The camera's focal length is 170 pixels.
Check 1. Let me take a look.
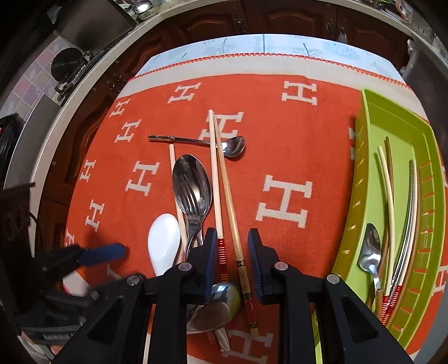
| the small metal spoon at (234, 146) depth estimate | 17.3 cm |
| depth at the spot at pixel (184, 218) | 16.4 cm |
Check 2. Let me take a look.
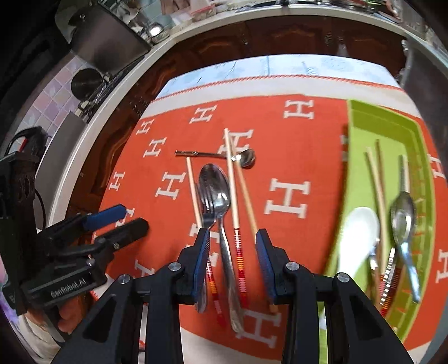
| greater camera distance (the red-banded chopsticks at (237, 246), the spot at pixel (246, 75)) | the spot at pixel (246, 75) |
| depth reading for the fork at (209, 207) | 20.5 cm |
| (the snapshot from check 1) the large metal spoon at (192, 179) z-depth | 16.1 cm |
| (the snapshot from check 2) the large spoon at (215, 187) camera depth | 20.7 cm |
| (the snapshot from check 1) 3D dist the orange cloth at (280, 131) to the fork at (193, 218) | 12.8 cm |
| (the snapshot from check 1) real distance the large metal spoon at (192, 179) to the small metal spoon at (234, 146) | 5.5 cm |
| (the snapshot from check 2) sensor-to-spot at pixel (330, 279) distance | 7.0 cm |
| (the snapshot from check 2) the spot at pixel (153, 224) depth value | 24.0 cm |
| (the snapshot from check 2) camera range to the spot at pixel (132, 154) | 34.0 cm |
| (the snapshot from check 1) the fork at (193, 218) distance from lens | 15.8 cm |
